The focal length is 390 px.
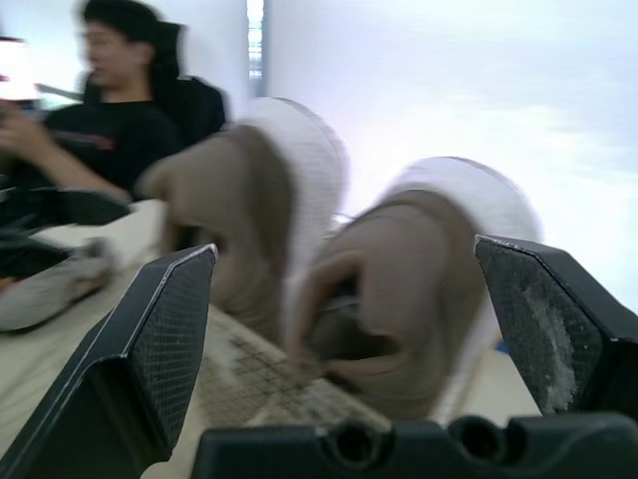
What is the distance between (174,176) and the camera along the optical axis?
21.5 centimetres

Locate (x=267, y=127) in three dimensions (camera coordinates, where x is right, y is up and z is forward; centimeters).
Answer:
(-3.0, 6.3, 22.5)

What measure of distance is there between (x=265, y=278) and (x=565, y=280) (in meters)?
0.195

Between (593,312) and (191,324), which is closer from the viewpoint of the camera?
(593,312)

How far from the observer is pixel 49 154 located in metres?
0.847

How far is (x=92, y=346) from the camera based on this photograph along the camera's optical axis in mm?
61

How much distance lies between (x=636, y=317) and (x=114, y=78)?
1115 millimetres

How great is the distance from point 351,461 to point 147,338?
0.124 ft

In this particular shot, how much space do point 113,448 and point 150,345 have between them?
1.6 centimetres

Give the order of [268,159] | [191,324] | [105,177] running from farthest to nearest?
[105,177]
[268,159]
[191,324]

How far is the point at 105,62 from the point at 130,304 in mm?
1068

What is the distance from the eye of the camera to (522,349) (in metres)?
0.082

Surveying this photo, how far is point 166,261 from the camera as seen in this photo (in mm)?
81

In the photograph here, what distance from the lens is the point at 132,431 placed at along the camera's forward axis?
0.064 m

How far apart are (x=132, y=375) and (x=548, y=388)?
0.074 m

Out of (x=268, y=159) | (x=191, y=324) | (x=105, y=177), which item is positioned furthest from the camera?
(x=105, y=177)

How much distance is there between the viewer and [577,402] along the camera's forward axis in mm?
65

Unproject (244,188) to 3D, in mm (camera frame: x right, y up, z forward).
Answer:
(-42, 28, 218)

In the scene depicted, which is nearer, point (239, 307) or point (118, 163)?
point (239, 307)

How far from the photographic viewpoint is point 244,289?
0.239 m

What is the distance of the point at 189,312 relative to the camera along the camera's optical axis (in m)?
0.084

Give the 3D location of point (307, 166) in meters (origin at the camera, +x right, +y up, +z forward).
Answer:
(-0.007, 0.042, 0.230)

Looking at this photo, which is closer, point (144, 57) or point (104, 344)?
point (104, 344)
